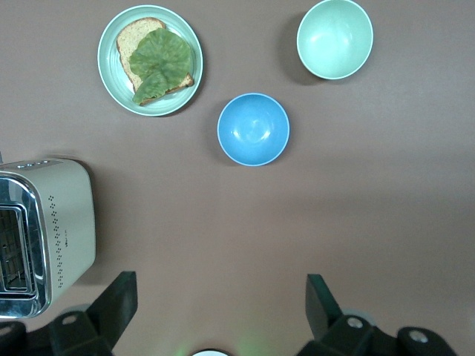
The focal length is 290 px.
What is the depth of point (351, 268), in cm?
65.1
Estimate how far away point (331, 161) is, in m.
0.60
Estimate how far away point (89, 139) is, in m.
0.59
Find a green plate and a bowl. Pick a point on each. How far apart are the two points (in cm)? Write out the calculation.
Green plate: at (117, 84), depth ≈ 55.7 cm
Bowl: at (335, 30), depth ≈ 54.4 cm
Difference in the image plane ≈ 43.3 cm
Depth difference = 55.7 - 54.4 = 1.3 cm
Straight-line distance = √(difference in the image plane² + depth difference²) = √(43.3² + 1.3²) = 43.3 cm
